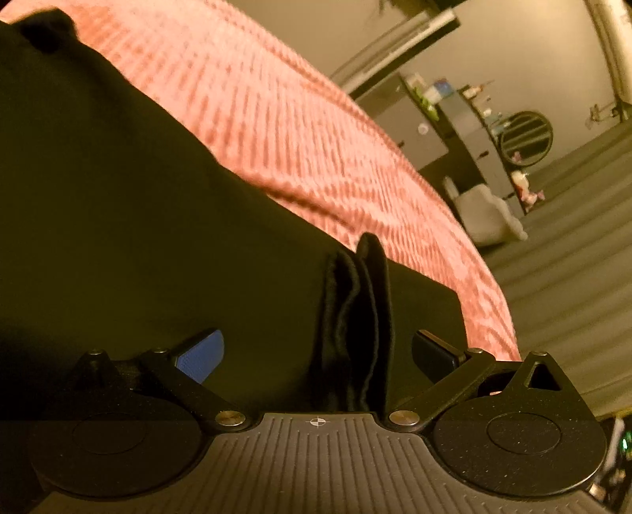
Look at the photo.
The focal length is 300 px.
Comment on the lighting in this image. The lighting is dim and warm, leaving the dark fabric with little visible detail.
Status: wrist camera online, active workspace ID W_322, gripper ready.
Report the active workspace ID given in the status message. The active workspace ID is W_322.
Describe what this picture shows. A gripper is held close to a dark piece of fabric with a raised fold, lying on a pink textured bedspread, with a vanity, mirror, chair and curtain in the background.
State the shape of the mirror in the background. Round.
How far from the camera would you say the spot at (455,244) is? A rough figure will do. Estimated at 56 cm.
